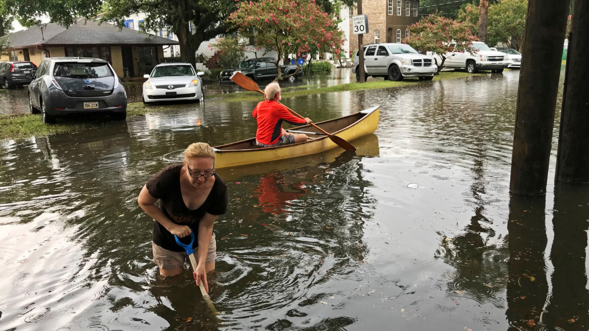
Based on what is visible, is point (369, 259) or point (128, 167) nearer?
point (369, 259)

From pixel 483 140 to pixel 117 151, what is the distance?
24.1 ft

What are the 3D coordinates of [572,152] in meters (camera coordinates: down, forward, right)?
(-0.17, 6.55, 3.65)

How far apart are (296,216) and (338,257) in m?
1.28

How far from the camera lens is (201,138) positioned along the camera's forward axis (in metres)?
11.4

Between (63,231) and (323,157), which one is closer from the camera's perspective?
(63,231)

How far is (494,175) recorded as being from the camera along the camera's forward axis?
7.41 m

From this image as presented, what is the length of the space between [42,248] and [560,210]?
229 inches

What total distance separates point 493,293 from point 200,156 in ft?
8.50

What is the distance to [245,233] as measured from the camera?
5.59 metres

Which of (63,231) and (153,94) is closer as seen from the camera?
(63,231)

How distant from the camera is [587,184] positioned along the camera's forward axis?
666 cm

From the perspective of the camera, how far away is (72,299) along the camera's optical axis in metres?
4.15

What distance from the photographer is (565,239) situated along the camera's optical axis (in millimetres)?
5113

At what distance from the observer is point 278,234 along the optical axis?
5520 mm

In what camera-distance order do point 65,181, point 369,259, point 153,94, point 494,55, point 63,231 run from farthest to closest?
point 494,55 > point 153,94 > point 65,181 > point 63,231 > point 369,259

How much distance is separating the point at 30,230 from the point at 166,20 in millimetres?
24514

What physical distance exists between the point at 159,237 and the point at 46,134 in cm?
979

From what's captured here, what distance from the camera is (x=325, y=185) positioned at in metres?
7.38

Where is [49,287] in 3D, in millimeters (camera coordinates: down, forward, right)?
(1068, 4387, -2155)

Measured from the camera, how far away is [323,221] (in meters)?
5.85

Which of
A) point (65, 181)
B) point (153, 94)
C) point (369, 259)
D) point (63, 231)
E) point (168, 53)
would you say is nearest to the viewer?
point (369, 259)

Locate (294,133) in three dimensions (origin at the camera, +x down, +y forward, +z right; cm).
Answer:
(-60, 952, 0)
